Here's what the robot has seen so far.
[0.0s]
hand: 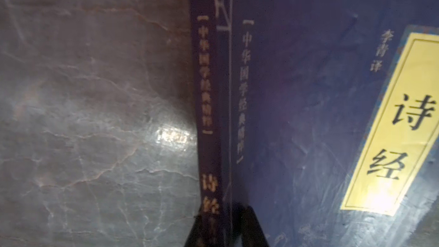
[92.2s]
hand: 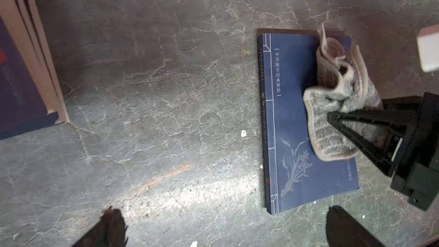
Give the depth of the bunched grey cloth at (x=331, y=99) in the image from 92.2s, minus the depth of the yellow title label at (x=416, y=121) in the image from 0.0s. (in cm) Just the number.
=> 14
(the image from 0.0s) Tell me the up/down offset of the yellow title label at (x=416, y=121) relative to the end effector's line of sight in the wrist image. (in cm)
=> up: 3
